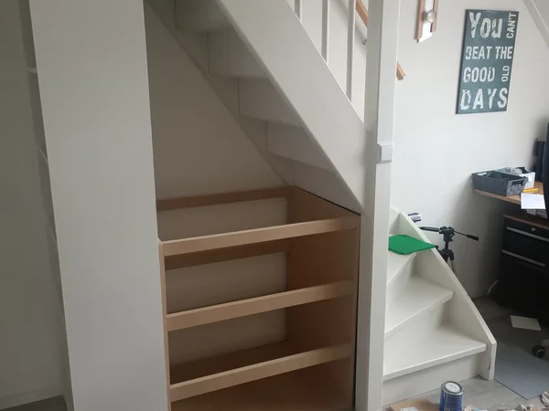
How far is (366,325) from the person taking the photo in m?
2.03

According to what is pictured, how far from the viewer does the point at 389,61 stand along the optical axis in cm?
179

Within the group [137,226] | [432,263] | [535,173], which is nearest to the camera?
[137,226]

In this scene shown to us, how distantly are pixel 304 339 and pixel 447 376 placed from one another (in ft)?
2.20

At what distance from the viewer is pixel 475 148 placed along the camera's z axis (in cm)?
307

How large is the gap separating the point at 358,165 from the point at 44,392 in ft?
5.33

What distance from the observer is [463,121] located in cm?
297

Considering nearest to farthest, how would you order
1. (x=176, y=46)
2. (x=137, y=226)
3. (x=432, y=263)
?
1. (x=137, y=226)
2. (x=176, y=46)
3. (x=432, y=263)

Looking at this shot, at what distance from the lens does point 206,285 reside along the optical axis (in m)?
2.37

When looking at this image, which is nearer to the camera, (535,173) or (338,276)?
(338,276)

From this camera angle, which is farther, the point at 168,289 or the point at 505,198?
the point at 505,198

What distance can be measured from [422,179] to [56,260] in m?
2.03

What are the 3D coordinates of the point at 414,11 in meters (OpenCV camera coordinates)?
(0.70, -0.98, 2.62)

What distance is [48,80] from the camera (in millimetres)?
1358

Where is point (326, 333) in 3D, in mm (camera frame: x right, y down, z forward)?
(228, 569, 2291)

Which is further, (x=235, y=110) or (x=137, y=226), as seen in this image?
(x=235, y=110)

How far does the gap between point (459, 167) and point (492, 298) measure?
0.91 meters

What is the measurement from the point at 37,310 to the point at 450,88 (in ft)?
7.70

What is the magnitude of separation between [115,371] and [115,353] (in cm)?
6

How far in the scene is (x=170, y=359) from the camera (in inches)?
92.1

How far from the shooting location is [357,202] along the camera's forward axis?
1932 millimetres

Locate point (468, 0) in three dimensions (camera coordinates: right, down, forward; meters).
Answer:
(1.03, -1.09, 2.76)

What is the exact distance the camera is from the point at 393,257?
8.31 feet
